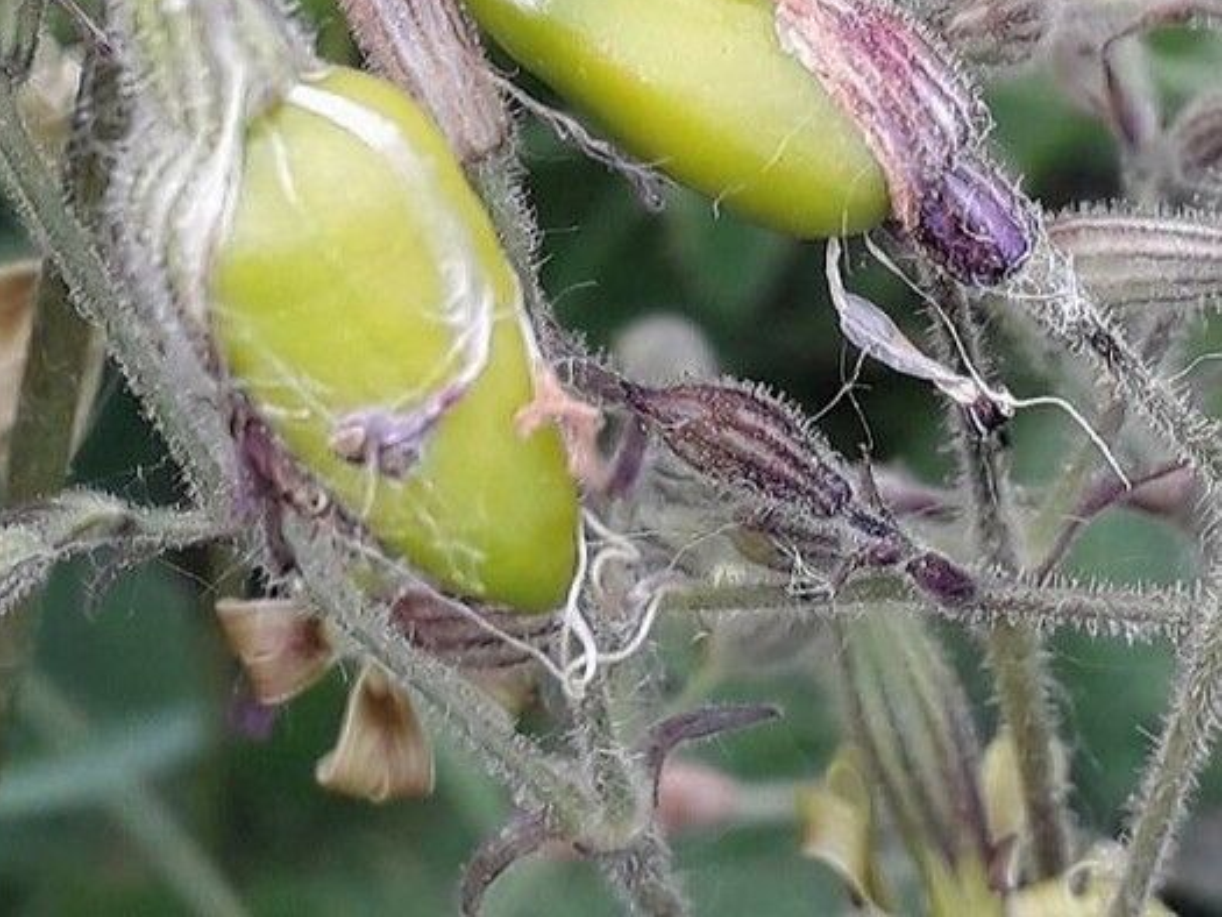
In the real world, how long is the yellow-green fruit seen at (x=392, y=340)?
1.2 centimetres.
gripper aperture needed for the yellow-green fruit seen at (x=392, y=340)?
0.6 centimetres.
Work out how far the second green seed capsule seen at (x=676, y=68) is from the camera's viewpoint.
9.4 centimetres.
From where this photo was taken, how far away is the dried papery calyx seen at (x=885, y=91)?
9.4 centimetres.
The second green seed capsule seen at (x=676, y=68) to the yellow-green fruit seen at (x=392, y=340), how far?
1.3 centimetres.
